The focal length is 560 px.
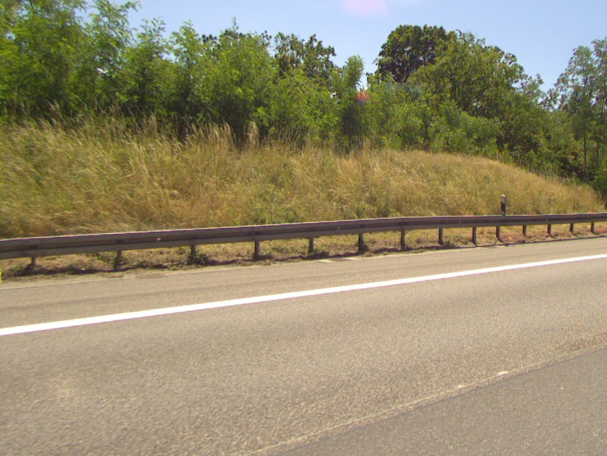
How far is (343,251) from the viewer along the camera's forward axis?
1259 cm

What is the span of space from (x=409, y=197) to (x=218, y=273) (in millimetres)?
8730

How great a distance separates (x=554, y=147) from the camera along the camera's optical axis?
4097cm

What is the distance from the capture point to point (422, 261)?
37.8 ft

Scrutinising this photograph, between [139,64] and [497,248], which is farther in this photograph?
[139,64]

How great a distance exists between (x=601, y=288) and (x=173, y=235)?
7.42 m

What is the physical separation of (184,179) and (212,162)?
1.26 meters

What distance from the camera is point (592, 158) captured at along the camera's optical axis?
1746 inches

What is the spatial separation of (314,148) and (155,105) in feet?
16.8

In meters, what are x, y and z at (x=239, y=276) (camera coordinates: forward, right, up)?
(9.64, -1.06, -0.78)

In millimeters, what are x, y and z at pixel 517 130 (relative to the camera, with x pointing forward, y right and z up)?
(31811, 12633, 5523)

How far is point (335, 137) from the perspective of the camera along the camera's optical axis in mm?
21288

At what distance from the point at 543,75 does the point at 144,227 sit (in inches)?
1055

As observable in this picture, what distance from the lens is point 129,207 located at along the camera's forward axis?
12.7 m

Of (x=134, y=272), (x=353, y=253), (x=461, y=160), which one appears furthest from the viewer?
(x=461, y=160)

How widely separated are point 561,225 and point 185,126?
1288 cm

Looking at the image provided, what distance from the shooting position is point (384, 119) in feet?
70.4

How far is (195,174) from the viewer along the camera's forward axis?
45.6ft

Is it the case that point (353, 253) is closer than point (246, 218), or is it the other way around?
point (353, 253)

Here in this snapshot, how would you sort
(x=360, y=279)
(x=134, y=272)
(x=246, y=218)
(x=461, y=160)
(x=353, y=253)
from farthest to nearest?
1. (x=461, y=160)
2. (x=246, y=218)
3. (x=353, y=253)
4. (x=134, y=272)
5. (x=360, y=279)

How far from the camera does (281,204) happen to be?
14442 mm

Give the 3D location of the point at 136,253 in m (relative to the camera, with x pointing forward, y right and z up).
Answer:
(10.77, -3.07, -0.44)

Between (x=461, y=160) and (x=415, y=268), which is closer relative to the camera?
(x=415, y=268)
